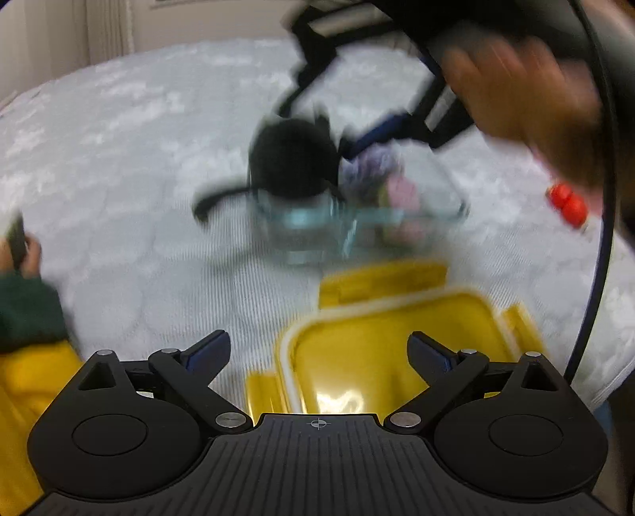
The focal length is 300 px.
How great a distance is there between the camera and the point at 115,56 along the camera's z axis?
126.6 centimetres

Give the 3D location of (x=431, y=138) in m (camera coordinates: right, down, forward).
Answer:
(0.075, -0.082, 0.175)

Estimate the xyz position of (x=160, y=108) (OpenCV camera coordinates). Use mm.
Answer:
(-286, -280, 433)

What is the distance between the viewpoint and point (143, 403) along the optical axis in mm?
60

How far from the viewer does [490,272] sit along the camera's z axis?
0.266 m

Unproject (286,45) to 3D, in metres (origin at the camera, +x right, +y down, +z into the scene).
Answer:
(-0.115, -0.788, 0.868)

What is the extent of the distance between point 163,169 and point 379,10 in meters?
0.298

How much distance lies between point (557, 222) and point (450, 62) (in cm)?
42.4

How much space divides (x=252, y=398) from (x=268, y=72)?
0.696 metres

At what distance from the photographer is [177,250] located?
0.784ft

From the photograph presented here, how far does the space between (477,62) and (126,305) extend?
0.867 ft

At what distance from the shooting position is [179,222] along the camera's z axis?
0.259 m

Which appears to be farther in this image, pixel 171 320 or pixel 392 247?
pixel 392 247

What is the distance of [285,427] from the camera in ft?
0.198

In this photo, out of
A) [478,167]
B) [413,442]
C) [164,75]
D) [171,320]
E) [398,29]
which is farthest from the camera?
[164,75]

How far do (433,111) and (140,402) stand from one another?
0.203 m

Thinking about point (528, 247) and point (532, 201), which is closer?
point (528, 247)

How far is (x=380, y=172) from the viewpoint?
0.820 feet

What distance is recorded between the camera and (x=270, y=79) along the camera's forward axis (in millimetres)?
555

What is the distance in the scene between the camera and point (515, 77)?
0.065m

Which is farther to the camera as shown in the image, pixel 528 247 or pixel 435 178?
pixel 435 178

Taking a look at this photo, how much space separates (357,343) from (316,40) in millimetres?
194

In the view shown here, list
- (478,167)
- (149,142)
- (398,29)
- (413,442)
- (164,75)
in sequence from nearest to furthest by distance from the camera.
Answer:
(413,442), (398,29), (149,142), (478,167), (164,75)
